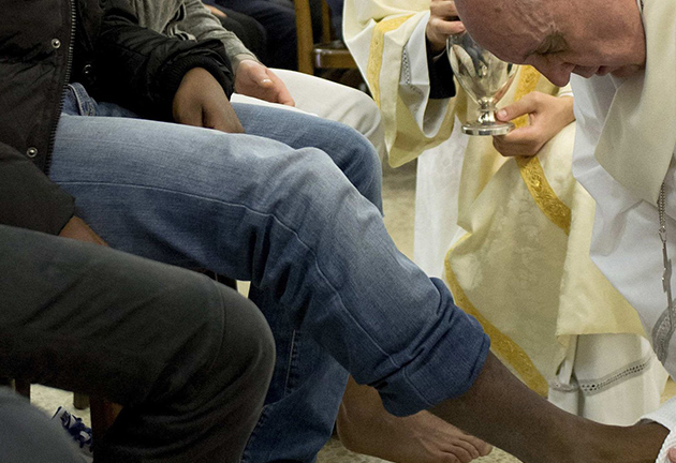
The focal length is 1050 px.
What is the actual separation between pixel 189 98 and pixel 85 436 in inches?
25.9

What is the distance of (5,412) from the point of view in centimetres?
88

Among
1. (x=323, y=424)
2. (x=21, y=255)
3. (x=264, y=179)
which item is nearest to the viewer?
(x=21, y=255)

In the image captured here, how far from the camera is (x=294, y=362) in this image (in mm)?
1670

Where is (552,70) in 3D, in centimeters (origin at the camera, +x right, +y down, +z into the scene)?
(31, -23, 151)

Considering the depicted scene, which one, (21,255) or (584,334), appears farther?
(584,334)

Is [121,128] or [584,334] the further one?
[584,334]

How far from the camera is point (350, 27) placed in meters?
2.62

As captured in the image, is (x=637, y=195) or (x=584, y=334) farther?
(x=584, y=334)

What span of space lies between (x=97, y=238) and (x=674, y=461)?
830mm

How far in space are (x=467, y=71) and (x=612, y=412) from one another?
0.74 m

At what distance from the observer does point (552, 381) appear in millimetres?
2220

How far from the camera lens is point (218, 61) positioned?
1.79m

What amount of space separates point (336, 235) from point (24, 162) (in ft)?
1.35

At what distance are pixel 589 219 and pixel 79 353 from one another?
127 centimetres

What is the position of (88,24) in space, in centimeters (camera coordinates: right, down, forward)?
(-41, -34, 172)

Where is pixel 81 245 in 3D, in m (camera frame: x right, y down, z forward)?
(-0.28, 0.02, 1.15)

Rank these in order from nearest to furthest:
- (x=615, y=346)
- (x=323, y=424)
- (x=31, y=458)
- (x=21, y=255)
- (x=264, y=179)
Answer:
(x=31, y=458) → (x=21, y=255) → (x=264, y=179) → (x=323, y=424) → (x=615, y=346)

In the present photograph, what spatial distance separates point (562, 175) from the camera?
2145 millimetres

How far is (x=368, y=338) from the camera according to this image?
1309mm

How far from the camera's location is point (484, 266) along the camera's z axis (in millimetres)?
2294

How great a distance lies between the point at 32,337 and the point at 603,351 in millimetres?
1331

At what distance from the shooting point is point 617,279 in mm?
1707
